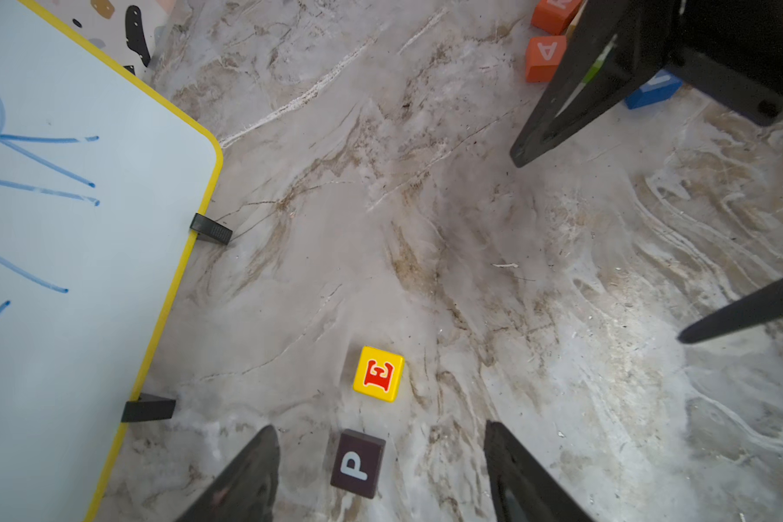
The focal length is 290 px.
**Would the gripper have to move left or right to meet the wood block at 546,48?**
Right, judging by the image.

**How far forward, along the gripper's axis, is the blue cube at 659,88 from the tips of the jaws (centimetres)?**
About 19.8 centimetres along the axis.

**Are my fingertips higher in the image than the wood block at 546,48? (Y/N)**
N.

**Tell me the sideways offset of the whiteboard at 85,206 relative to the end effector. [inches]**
Something like 7.7 inches to the left.

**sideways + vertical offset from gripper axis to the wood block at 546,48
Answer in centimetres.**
The gripper should go 13.7 centimetres to the right and 13.4 centimetres up.

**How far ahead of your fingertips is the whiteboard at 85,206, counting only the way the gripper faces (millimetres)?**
Around 127 millimetres to go.

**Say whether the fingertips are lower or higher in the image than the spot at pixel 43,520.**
In the image, the fingertips appear higher than the spot at pixel 43,520.

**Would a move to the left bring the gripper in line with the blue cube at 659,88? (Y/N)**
N.

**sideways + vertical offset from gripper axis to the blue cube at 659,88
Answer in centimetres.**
To center the blue cube at 659,88 on the tool axis, the gripper moves 21.1 centimetres to the right and 10.4 centimetres up.

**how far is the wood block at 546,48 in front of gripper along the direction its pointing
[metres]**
0.241 metres more.

